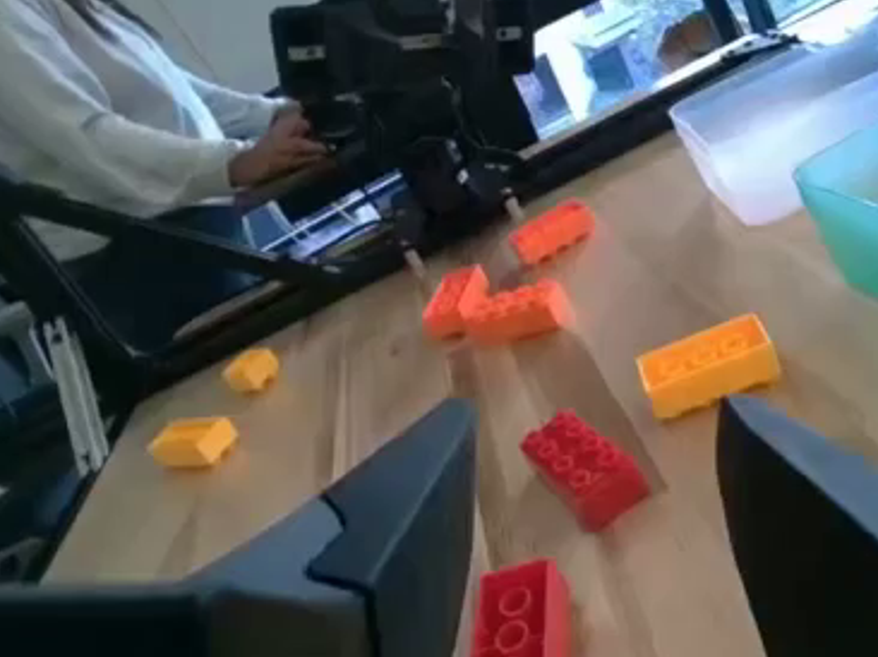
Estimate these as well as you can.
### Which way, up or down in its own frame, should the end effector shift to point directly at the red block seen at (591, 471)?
down

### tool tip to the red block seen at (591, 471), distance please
24.6 cm

